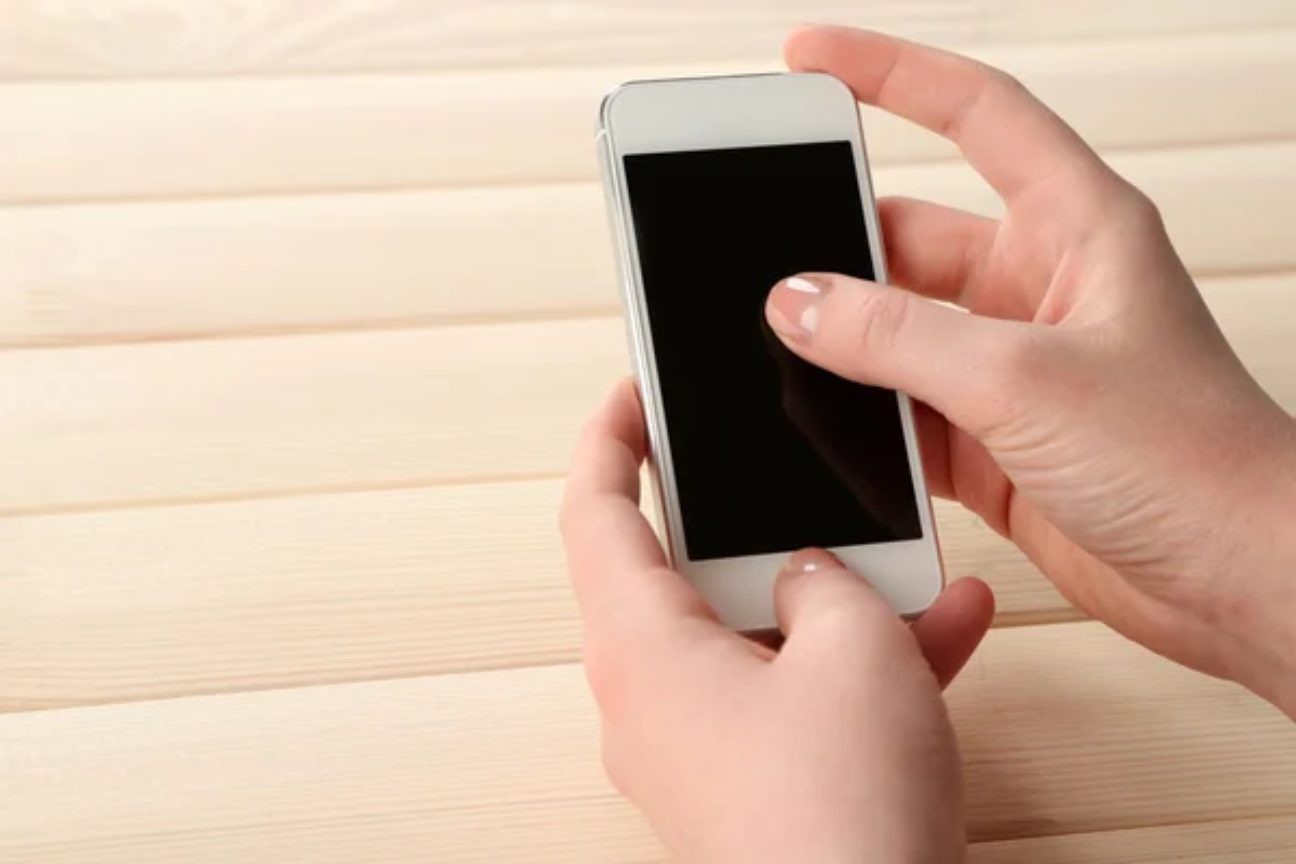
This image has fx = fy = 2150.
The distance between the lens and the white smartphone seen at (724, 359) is 47 centimetres.
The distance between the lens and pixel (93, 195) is 55 centimetres.
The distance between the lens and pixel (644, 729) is 42 centimetres.
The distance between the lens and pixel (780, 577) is 45 centimetres.
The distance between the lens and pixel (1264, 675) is 46 centimetres.
